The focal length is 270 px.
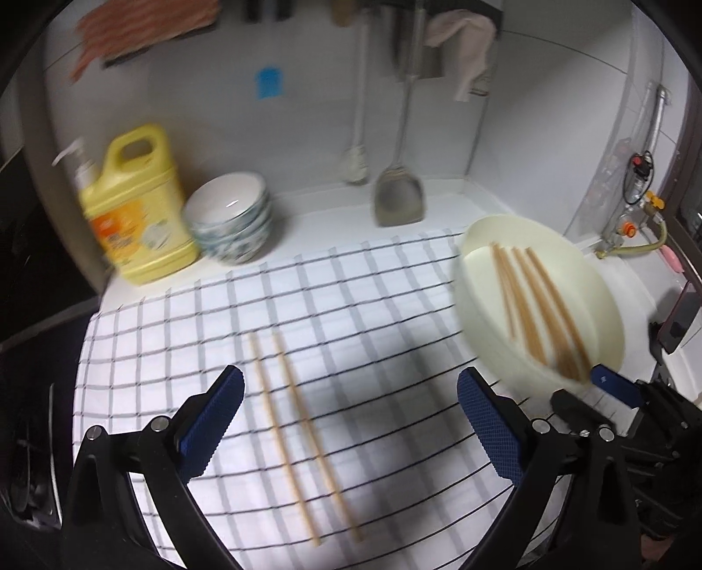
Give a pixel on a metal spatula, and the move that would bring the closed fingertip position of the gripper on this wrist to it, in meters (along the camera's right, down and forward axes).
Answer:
(399,193), offset (0.075, -0.188, 0.260)

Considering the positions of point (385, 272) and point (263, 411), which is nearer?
point (263, 411)

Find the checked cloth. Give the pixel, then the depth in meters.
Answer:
(373, 307), 0.326 meters

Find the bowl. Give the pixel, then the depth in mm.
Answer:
[478,316], 248 mm

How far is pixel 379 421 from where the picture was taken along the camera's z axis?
239 mm

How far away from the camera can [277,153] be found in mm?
357

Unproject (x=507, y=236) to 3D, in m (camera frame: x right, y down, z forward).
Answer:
(0.253, -0.092, 0.376)

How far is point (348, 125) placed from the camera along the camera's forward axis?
0.361 metres

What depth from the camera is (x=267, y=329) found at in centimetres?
29.8

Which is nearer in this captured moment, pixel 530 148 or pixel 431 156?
pixel 530 148

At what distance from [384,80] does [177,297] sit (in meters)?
0.432

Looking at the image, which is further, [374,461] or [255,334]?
[255,334]

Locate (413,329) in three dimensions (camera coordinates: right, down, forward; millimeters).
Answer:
(73, 43, 309)

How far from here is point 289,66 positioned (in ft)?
0.847

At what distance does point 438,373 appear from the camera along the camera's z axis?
0.274m

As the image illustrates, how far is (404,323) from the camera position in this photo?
1.029ft

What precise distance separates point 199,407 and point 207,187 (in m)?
0.349

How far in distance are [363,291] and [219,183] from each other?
0.255 metres

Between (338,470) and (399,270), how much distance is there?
261mm

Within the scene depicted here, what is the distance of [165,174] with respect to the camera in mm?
243

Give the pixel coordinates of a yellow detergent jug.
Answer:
[136, 211]
